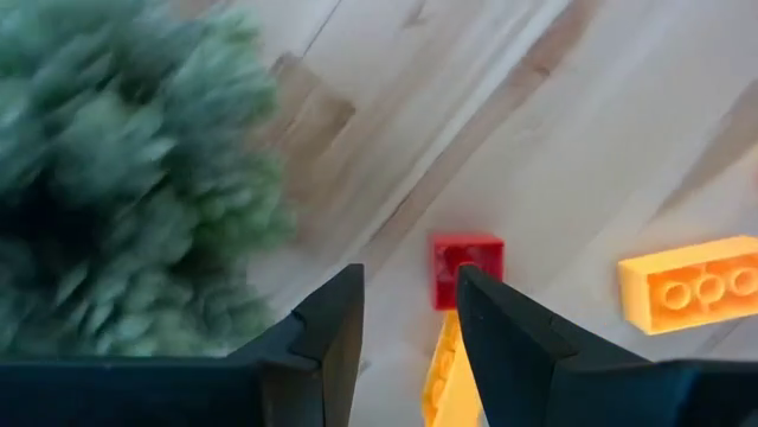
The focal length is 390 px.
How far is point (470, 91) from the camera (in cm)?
18.4
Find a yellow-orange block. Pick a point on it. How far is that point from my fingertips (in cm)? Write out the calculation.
Where the fingertips would meet: at (417, 284), depth ≈ 11.0 cm
Yellow-orange block: at (688, 285), depth ≈ 17.9 cm
Ahead = object depth - fingertip depth = 17.9 - 11.0 = 6.9 cm
Right of the fingertips ≈ 13.5 cm
Down from the fingertips ≈ 1.3 cm
Straight-line distance = √(ahead² + right² + down²) = √(6.9² + 13.5² + 1.3²) = 15.2 cm
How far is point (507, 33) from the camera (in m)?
0.180
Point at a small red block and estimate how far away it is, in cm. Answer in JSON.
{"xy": [462, 248], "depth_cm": 17.9}
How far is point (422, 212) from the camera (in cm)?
19.4
